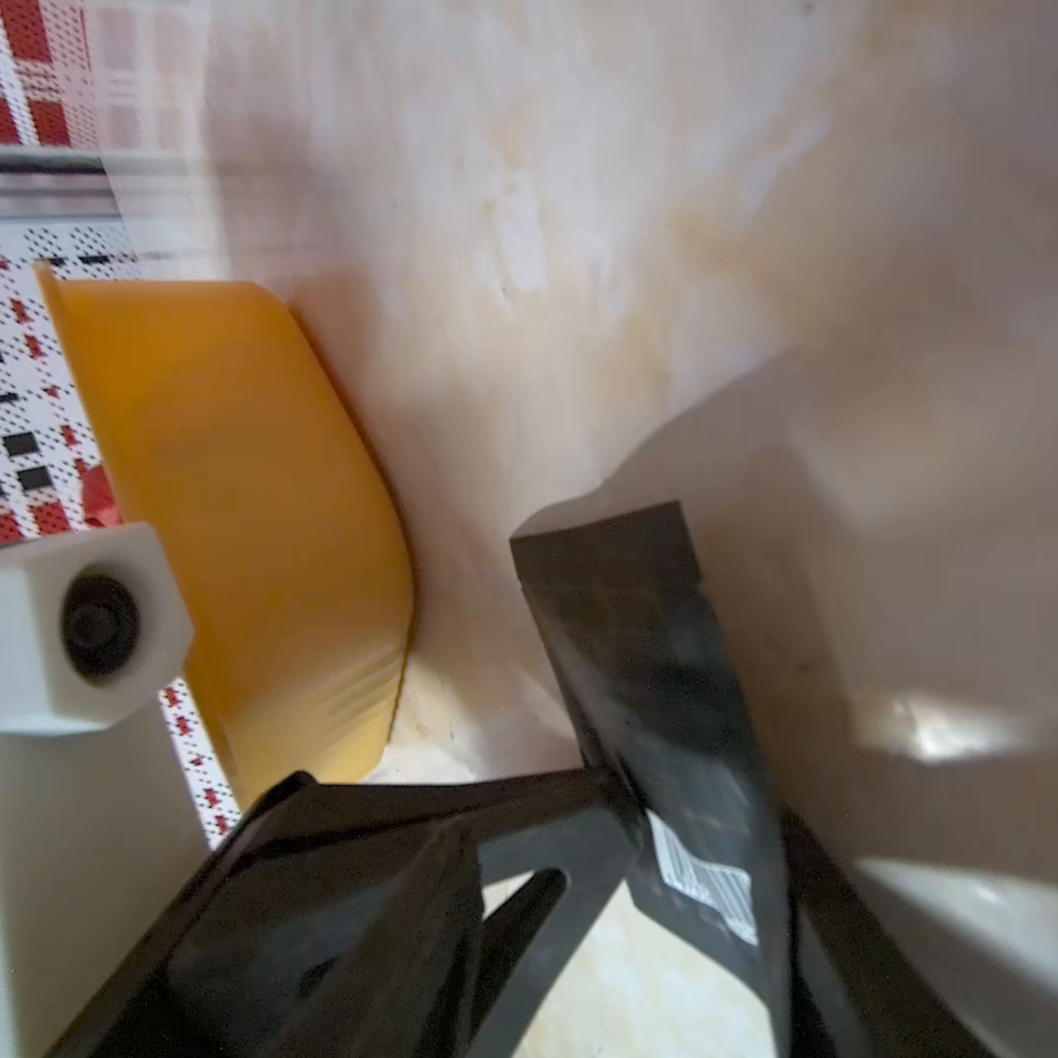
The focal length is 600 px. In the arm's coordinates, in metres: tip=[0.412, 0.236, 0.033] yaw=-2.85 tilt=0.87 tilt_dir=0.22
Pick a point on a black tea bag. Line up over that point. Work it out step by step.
Black tea bag: pixel (623, 630)
Going straight down, the gripper lands at: (693, 806)
Offset right in the image ≈ -0.019 m
Offset up in the image ≈ 0.024 m
Image right, in the arm's axes = (cos(yaw), sin(yaw)) = (cos(-2.85), sin(-2.85)) = (-0.958, -0.287)
Image up, in the arm's axes = (-sin(yaw), cos(yaw)) = (0.287, -0.958)
Move = offset right × image right + offset up × image up = -0.019 × (-0.958, -0.287) + 0.024 × (0.287, -0.958) = (0.025, -0.018) m
Goal = tip + move = (0.412, 0.236) + (0.025, -0.018) = (0.437, 0.218) m
Distance to move = √(0.025² + (-0.018)²) = 0.031 m
Lined up before moving (within 0.02 m)? 0.031 ≥ 0.02, so no
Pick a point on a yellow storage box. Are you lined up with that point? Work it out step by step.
Yellow storage box: pixel (244, 519)
Going straight down, the gripper lands at: (693, 806)
Offset right in the image ≈ -0.125 m
Offset up in the image ≈ 0.022 m
Image right, in the arm's axes = (cos(yaw), sin(yaw)) = (cos(-2.85), sin(-2.85)) = (-0.958, -0.287)
Image up, in the arm's axes = (-sin(yaw), cos(yaw)) = (0.287, -0.958)
Move = offset right × image right + offset up × image up = -0.125 × (-0.958, -0.287) + 0.022 × (0.287, -0.958) = (0.126, 0.015) m
Goal = tip + move = (0.412, 0.236) + (0.126, 0.015) = (0.538, 0.251) m
Distance to move = √(0.126² + 0.015²) = 0.127 m
Lined up (within 0.02 m)? 0.127 ≥ 0.02, so no
